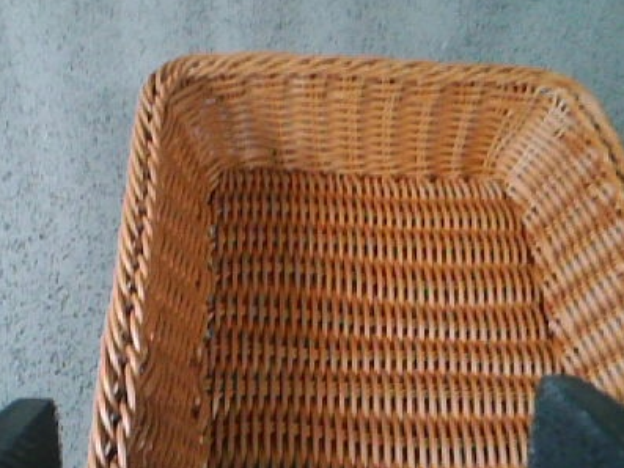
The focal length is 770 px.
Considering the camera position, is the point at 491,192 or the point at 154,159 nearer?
the point at 154,159

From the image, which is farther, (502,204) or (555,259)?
(502,204)

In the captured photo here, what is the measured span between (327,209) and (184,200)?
0.261ft

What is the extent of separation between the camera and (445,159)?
439 millimetres

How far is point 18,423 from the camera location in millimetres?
94

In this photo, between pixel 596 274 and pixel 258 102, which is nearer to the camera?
pixel 596 274

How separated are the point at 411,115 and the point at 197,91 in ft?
0.385

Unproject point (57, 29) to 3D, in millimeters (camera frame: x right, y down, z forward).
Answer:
(-169, -136, 516)

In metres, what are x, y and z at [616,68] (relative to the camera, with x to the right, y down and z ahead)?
(0.217, -0.118, 0.551)

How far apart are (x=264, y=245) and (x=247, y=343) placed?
60mm

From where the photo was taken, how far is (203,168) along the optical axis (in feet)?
1.384

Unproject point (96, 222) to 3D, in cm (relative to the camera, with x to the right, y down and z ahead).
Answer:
(-11.6, -0.6, 41.5)

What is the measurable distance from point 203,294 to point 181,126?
93 millimetres

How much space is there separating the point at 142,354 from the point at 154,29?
298 mm

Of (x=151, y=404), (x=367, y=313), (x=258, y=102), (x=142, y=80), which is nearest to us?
(x=151, y=404)

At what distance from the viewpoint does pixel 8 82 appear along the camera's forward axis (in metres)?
0.478

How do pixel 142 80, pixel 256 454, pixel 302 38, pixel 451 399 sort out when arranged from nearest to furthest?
1. pixel 256 454
2. pixel 451 399
3. pixel 142 80
4. pixel 302 38

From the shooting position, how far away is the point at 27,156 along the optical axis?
440 mm

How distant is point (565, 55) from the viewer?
55.3 cm

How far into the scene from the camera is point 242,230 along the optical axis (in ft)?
1.331

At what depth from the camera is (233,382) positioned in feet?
1.148

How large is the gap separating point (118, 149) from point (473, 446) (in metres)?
0.258

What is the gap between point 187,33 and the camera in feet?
1.730
